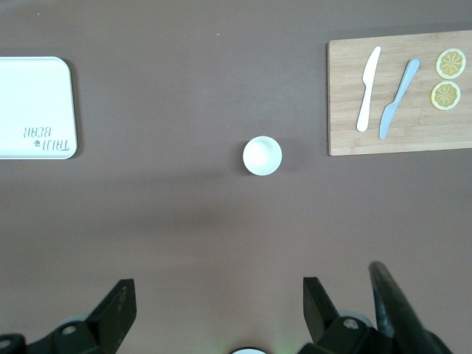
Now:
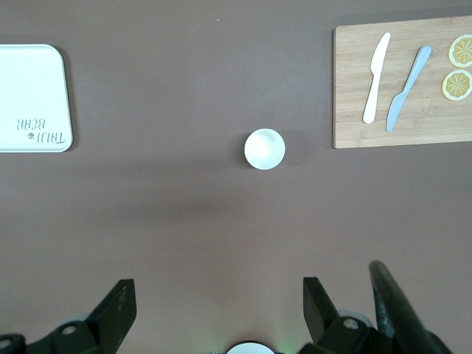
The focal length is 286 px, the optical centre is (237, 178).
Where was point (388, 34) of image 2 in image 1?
[378, 48]
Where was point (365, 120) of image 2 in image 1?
[359, 128]
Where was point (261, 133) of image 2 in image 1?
[259, 140]
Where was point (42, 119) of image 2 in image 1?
[48, 128]
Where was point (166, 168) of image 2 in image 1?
[167, 175]
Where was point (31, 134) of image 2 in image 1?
[37, 142]
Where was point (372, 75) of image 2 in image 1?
[365, 86]
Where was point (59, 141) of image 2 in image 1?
[64, 148]
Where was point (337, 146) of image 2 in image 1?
[332, 153]
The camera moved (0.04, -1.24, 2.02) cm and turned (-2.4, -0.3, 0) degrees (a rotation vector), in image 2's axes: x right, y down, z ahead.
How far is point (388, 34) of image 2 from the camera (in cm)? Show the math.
In image 1: (378, 48)
Lens distortion: small
Without the rotation = (378, 48) rotated by (2.4, 0.3, 0) degrees = (383, 33)
Disparity in x = 383 - 388 = -5 px, too small to triangulate
Depth: about 55.2 cm
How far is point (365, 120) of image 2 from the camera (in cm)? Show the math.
In image 1: (359, 128)
Lens distortion: small
Without the rotation = (359, 128) rotated by (2.4, 0.3, 0) degrees = (362, 115)
Disparity in y = 115 - 120 = -5 px, too small to triangulate
Depth: about 58.5 cm
